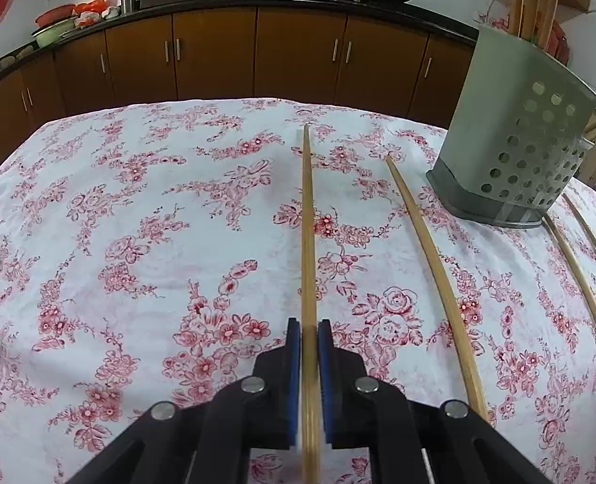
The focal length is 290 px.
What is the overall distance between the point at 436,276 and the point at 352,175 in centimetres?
10.2

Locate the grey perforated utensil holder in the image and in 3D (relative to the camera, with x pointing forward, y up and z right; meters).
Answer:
(517, 150), at (0.150, 0.066, 0.149)

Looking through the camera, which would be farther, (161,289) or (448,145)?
(448,145)

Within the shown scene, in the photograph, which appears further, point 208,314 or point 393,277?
point 393,277

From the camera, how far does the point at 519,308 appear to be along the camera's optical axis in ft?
0.48

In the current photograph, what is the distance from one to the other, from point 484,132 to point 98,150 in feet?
1.07

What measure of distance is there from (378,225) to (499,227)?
0.385 ft

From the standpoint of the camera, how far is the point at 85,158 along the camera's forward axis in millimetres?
216

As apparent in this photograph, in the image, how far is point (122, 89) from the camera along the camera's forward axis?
112.9 centimetres

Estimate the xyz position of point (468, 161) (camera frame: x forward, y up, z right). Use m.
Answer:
(0.177, 0.060, 0.122)

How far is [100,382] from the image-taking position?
0.10m

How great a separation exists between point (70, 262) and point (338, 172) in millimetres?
201

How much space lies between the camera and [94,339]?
0.367ft

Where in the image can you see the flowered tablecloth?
[130,253]

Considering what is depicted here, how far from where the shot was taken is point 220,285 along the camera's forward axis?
14.2cm

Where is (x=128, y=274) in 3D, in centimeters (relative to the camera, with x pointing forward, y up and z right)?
(14.0, -1.6, -9.3)

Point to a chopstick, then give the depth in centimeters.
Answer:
[308,234], 16.6 centimeters

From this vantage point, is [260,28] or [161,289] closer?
[161,289]

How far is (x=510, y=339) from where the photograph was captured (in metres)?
0.13

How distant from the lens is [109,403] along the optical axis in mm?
93
